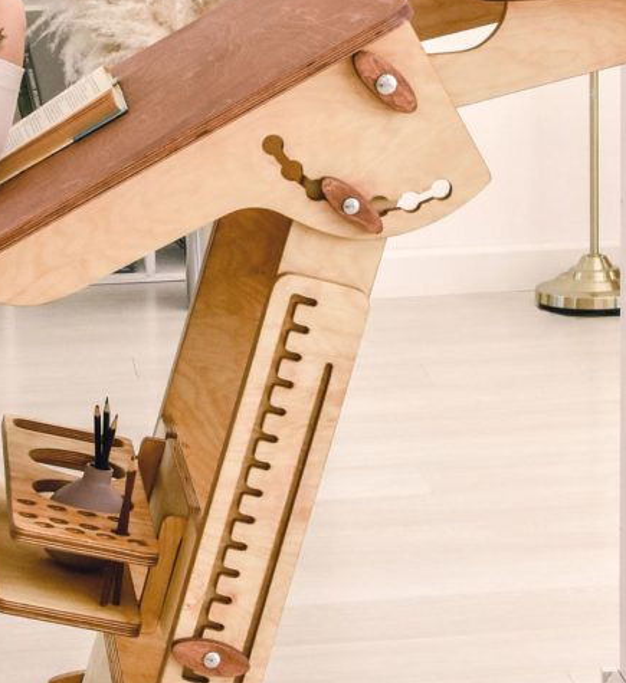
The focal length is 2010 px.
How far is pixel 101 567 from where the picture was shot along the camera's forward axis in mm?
2124

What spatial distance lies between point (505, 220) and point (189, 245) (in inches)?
35.3

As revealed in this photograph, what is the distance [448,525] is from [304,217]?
71.3 inches

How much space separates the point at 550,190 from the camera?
543cm

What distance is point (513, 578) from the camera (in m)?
3.32

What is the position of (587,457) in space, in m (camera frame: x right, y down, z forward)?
(0.54, 0.23, 3.97)

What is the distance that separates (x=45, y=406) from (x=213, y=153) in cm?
266

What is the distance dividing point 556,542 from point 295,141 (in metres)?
1.81

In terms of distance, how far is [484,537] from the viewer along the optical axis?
139 inches

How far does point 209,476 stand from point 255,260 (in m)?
0.27

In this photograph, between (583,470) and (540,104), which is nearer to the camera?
(583,470)

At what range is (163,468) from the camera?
224 cm

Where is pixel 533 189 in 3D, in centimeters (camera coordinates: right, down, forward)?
(58, -41, 543)

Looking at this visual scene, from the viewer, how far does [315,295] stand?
1.89 metres

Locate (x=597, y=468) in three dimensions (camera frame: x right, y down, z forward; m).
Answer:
(0.55, 0.24, 3.90)

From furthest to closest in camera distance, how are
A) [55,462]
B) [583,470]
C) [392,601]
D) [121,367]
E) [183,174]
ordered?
[121,367] → [583,470] → [392,601] → [55,462] → [183,174]

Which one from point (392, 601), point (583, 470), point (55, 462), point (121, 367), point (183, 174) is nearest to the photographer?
point (183, 174)

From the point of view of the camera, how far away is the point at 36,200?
1.81 metres

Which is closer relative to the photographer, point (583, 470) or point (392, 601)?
point (392, 601)

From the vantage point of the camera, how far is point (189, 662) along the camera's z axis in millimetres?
1937

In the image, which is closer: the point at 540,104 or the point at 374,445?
the point at 374,445

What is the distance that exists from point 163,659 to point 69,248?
43 centimetres

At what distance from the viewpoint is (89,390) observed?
4507 millimetres
